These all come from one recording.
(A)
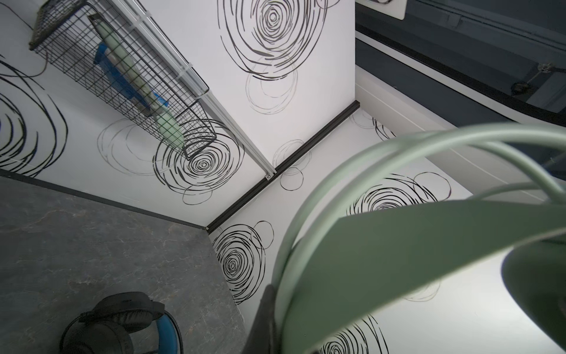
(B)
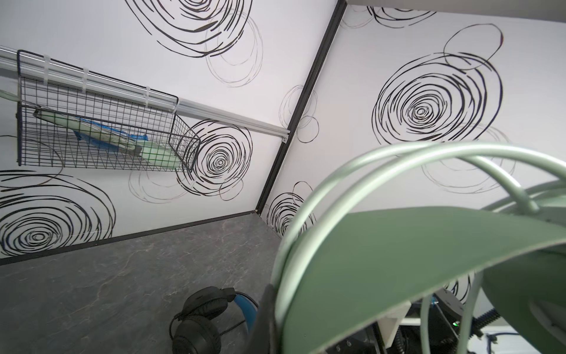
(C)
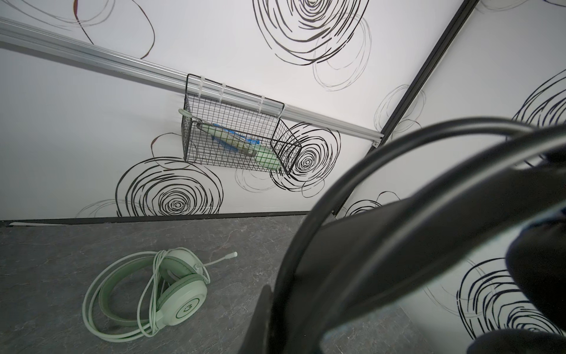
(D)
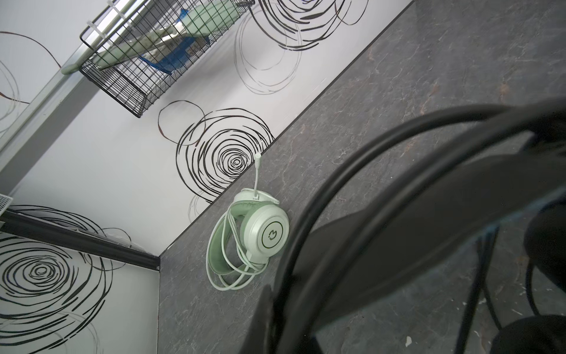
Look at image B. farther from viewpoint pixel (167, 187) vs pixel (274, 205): Pixel (274, 205).
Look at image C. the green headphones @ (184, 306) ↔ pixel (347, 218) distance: 0.47 metres.
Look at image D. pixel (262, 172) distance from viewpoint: 0.58 metres.
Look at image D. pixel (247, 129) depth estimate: 0.62 metres.
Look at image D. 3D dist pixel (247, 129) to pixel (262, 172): 0.15 metres.
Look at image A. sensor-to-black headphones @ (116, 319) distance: 0.34 metres.
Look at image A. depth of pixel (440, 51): 1.71 metres.
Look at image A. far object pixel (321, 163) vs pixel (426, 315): Pixel (321, 163).
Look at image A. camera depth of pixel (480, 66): 1.52 metres.
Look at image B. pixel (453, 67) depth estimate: 0.59 metres.
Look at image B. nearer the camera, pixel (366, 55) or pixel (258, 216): Pixel (366, 55).
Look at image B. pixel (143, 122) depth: 0.51 metres.
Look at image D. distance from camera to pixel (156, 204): 0.62 metres.
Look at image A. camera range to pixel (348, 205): 0.07 metres.
